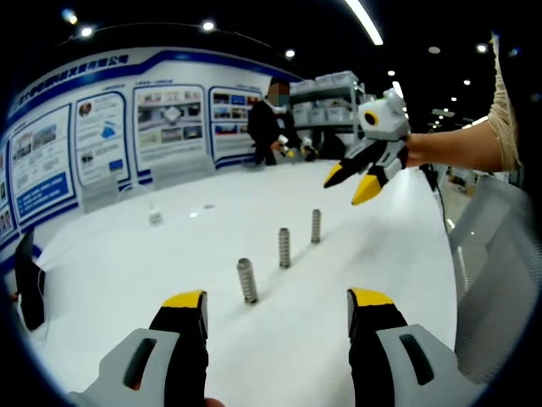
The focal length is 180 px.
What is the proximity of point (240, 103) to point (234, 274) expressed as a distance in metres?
2.563

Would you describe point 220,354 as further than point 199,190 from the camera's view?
No

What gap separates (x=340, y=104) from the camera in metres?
2.204

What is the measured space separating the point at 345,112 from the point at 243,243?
2.397 m

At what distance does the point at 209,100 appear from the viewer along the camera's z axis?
189.4 cm

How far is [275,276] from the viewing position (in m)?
0.223

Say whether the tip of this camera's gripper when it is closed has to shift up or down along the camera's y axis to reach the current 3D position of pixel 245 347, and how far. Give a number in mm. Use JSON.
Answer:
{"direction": "down", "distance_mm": 68}

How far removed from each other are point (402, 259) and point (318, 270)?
0.141 meters

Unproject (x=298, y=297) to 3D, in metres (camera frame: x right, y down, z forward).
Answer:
(0.028, 0.101, 0.186)

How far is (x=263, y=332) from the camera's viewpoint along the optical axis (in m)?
0.143

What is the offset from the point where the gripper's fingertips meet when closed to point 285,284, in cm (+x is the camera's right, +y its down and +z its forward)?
(1.1, 3.6, 9.2)

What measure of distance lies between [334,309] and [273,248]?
147 mm

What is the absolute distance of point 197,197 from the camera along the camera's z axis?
0.634 m

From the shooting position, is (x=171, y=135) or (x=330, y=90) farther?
(x=330, y=90)

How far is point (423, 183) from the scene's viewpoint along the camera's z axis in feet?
2.260

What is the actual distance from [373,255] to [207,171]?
108.9cm

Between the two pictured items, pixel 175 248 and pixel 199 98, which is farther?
pixel 199 98

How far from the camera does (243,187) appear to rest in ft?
2.380

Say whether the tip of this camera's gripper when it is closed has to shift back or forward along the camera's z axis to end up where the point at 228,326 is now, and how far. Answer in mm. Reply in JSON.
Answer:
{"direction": "forward", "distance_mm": 34}

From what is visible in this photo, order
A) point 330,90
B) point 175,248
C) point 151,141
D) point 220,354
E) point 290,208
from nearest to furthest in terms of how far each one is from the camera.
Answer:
point 220,354
point 175,248
point 290,208
point 151,141
point 330,90

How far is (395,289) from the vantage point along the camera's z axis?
0.168 metres

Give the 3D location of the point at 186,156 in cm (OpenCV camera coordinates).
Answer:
(-104.1, -61.7, 190.2)

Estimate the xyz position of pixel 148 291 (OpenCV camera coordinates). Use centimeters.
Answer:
(-17.3, 11.4, 18.4)

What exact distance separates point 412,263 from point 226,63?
2.839m

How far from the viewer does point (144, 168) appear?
156.4cm

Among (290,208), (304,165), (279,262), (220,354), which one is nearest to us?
(220,354)

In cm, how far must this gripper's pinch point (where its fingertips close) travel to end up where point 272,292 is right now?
9.0
